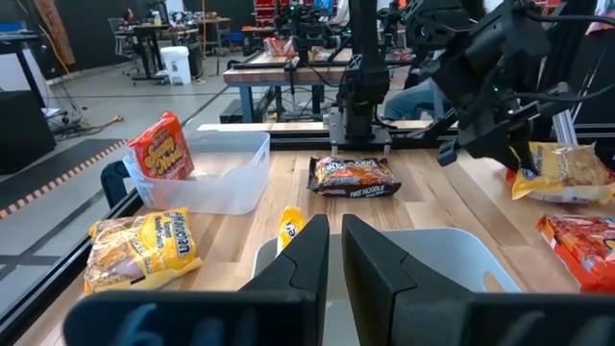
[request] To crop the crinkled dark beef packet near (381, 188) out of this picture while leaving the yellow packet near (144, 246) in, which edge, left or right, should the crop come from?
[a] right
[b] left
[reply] a
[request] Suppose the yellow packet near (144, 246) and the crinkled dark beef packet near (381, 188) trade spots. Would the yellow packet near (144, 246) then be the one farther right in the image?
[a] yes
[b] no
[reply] a
